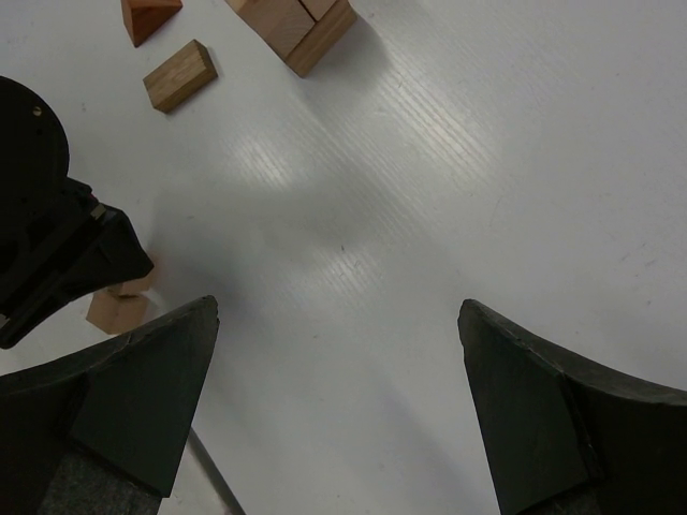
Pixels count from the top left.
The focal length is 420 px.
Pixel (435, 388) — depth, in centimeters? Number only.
27.9
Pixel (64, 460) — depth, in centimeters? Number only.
7.3
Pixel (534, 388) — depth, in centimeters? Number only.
8.7
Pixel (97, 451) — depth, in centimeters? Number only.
8.1
